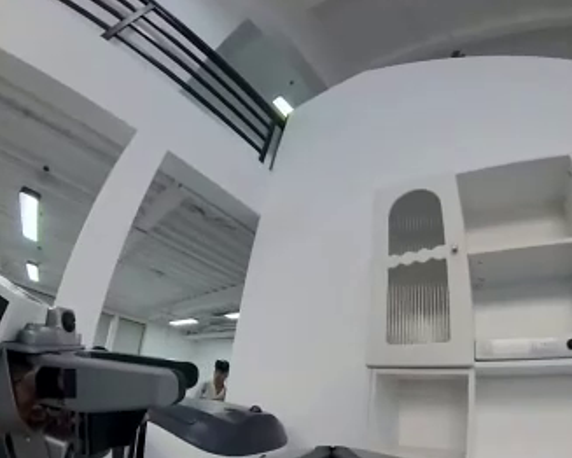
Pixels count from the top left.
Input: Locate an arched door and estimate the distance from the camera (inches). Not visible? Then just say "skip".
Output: [420, 291], 25.9 inches
